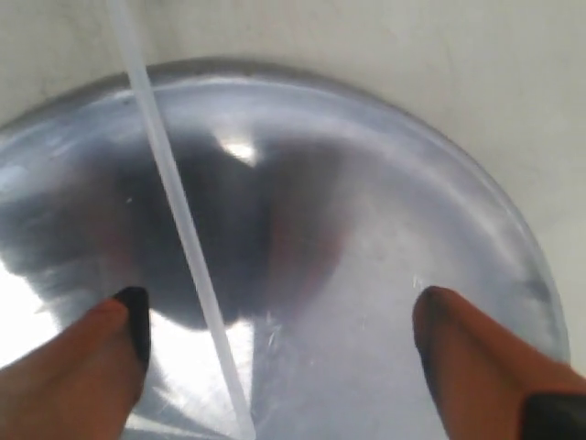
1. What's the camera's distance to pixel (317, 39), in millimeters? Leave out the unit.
144
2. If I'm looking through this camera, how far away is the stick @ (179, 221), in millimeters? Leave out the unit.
142
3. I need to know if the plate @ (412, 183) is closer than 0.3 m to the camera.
Yes
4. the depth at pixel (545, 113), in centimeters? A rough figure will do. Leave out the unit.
17
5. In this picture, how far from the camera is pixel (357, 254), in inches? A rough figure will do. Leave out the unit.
6
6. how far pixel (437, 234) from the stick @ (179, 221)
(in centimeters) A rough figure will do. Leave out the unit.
9
